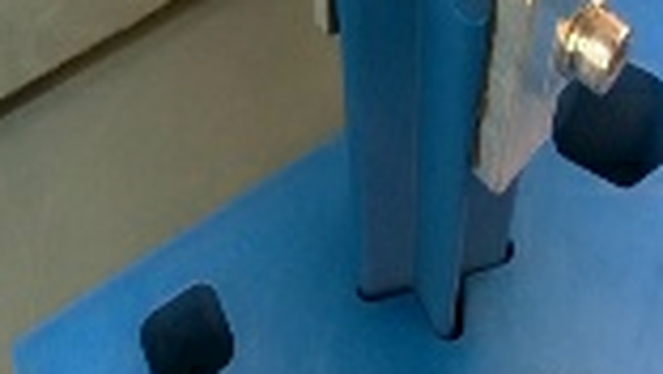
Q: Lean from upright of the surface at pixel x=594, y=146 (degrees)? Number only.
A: 6
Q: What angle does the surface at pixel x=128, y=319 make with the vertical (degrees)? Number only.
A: 90
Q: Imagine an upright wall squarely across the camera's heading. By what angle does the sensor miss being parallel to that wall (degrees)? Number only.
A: 54
